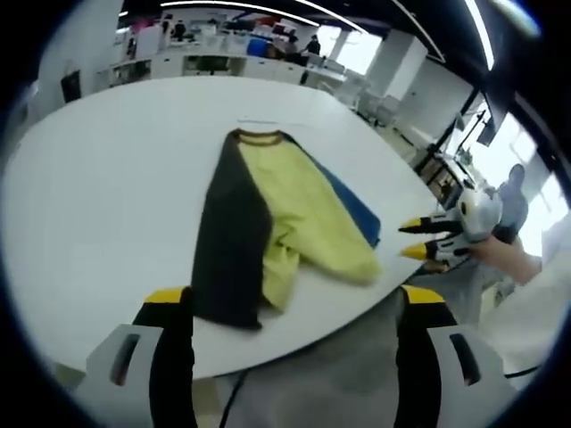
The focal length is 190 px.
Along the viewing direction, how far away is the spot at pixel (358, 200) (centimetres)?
Estimated at 41.9 cm.

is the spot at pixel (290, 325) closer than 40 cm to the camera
Yes.

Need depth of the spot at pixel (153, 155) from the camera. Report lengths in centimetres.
It's roughly 32.6 cm from the lens.

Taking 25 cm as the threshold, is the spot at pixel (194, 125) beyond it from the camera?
Yes.

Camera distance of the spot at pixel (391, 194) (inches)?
20.5 in.

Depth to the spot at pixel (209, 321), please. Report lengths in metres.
The camera is 0.192 m from the spot at pixel (209, 321).

